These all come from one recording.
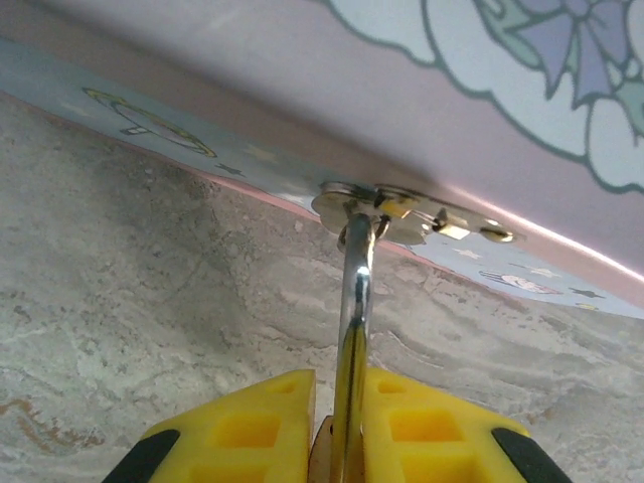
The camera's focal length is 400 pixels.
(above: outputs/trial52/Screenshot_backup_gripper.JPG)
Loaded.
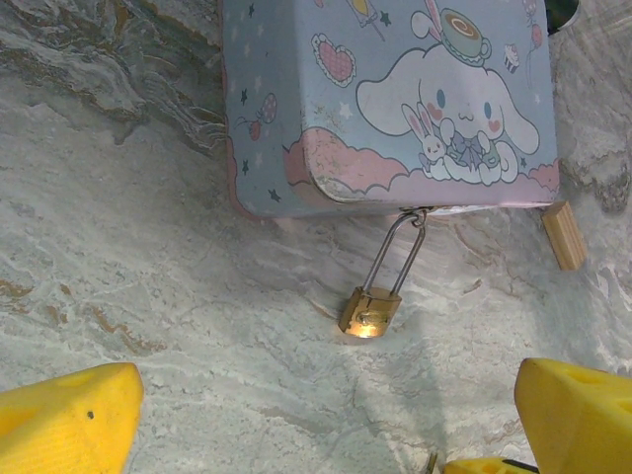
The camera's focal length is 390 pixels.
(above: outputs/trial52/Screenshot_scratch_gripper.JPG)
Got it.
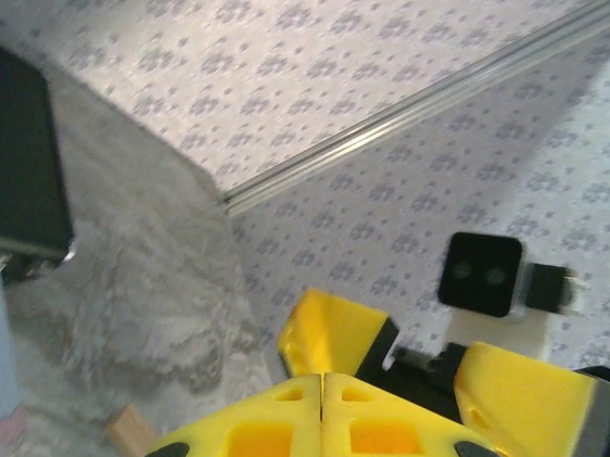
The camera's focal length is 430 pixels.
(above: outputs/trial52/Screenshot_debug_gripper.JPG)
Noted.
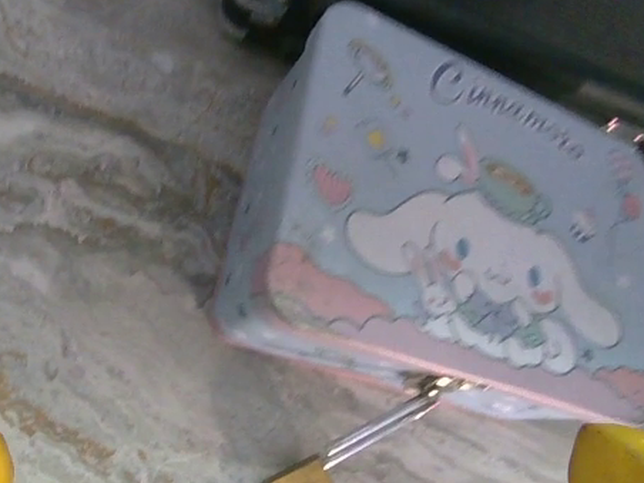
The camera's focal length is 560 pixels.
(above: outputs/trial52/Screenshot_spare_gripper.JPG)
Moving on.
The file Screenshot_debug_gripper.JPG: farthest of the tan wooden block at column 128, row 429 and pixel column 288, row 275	pixel column 288, row 275
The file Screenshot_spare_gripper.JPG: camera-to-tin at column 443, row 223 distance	209 millimetres
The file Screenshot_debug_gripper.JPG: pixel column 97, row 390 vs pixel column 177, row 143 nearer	pixel column 97, row 390
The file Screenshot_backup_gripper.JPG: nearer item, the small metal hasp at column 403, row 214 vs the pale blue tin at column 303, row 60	the pale blue tin
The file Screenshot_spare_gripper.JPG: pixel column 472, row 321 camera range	203 millimetres
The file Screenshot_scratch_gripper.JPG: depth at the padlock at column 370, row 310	209 millimetres
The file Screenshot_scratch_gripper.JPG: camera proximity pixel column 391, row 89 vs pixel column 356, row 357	pixel column 391, row 89
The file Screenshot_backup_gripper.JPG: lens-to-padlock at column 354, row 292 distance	61 millimetres
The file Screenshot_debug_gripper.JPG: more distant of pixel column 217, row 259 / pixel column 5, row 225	pixel column 217, row 259
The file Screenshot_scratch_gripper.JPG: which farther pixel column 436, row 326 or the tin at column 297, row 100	pixel column 436, row 326
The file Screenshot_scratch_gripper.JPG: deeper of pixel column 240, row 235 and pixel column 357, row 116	pixel column 240, row 235
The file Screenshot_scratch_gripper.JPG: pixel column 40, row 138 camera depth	147 millimetres
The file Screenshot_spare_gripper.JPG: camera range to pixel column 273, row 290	171 millimetres
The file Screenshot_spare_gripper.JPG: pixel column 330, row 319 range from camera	177 millimetres
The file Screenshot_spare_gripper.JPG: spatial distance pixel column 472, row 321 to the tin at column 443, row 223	37 millimetres
